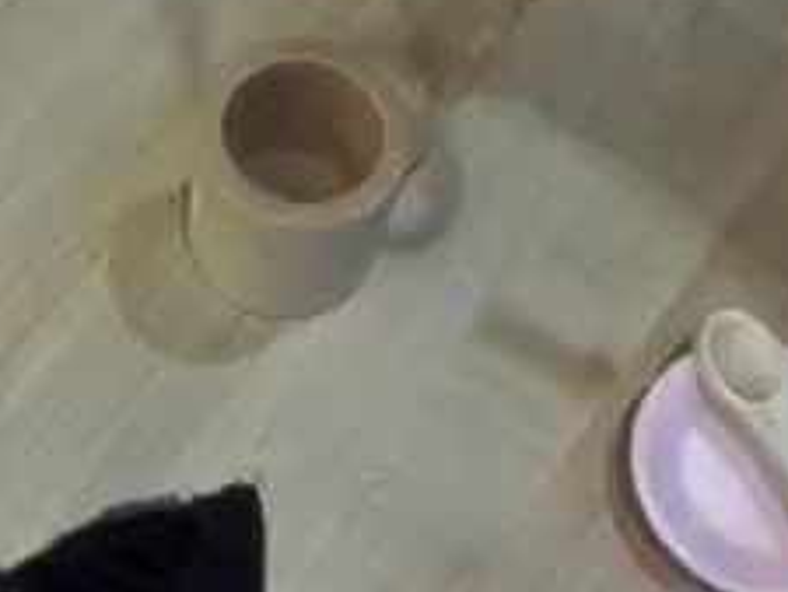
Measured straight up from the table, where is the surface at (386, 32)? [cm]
0.0 centimeters
